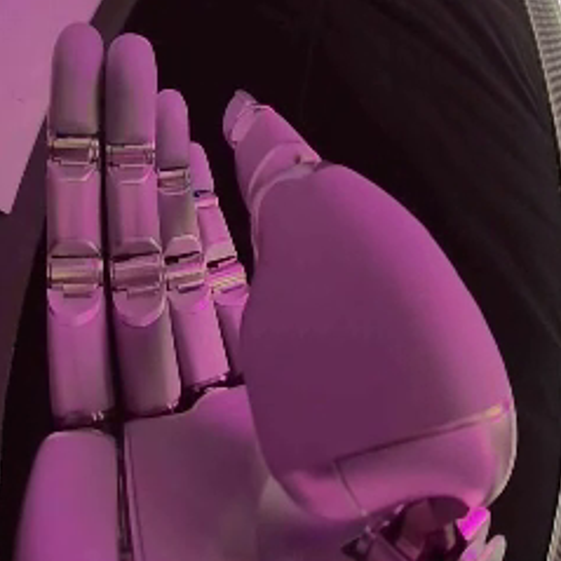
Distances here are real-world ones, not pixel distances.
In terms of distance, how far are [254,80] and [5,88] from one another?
2.048 ft

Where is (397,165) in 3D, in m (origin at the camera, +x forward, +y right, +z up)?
(0.814, 0.326, 0.246)

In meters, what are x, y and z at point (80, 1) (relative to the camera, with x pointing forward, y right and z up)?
(0.200, -0.182, 0.188)

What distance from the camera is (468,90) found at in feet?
3.183

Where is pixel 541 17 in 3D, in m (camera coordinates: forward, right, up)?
(1.263, 1.648, 1.205)

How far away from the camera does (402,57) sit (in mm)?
870

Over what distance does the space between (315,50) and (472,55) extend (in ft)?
2.563

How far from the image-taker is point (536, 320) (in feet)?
3.173

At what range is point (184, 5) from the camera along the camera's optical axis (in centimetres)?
65.2

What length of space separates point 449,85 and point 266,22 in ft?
2.226

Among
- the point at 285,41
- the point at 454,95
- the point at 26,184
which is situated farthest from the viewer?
the point at 454,95

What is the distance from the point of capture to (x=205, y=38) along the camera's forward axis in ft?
2.180

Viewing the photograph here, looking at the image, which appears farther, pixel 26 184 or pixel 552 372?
pixel 552 372

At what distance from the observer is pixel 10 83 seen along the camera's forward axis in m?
0.162

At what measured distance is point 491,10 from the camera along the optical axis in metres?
1.145

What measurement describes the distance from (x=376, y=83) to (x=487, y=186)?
497 mm

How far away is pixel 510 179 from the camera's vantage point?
0.993 metres

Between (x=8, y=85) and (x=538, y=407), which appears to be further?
(x=538, y=407)

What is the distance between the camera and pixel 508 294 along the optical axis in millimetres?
921

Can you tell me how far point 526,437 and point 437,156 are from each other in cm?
86.4

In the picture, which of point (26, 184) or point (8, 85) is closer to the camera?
point (8, 85)

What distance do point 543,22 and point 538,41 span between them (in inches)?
5.17

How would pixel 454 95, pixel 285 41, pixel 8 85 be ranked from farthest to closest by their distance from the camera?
pixel 454 95 → pixel 285 41 → pixel 8 85
